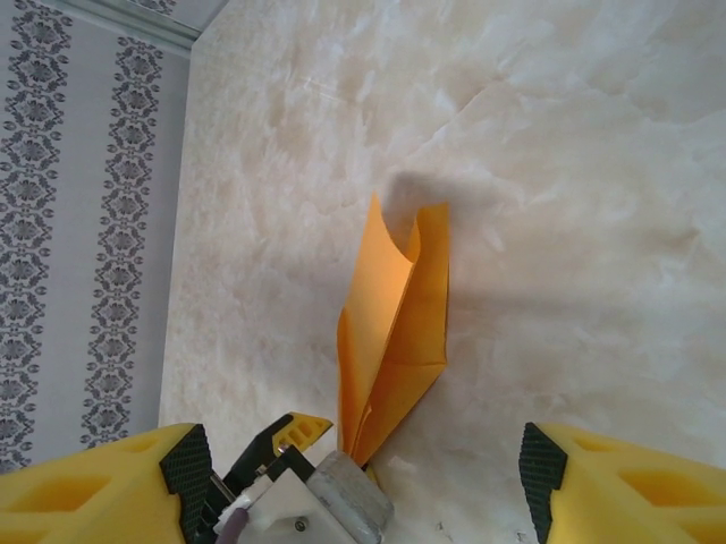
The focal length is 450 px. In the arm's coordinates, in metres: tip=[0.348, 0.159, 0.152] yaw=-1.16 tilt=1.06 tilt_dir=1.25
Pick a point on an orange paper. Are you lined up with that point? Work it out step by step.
Orange paper: at (391, 325)
Going straight down, the gripper lands at: (645, 400)
Offset right in the picture ≈ -0.103 m
Offset up in the picture ≈ 0.033 m
Picture right, in the arm's axes = (cos(yaw), sin(yaw)) = (cos(-1.16), sin(-1.16)) = (0.399, -0.917)
Picture up, in the arm's axes = (-sin(yaw), cos(yaw)) = (0.917, 0.399)
Move = offset right × picture right + offset up × picture up = -0.103 × (0.399, -0.917) + 0.033 × (0.917, 0.399) = (-0.011, 0.108) m
Target = tip + move = (0.348, 0.159) + (-0.011, 0.108) = (0.337, 0.267) m
Distance to move = √((-0.011)² + 0.108²) = 0.109 m
Lined up (within 0.02 m)? 0.109 ≥ 0.02, so no
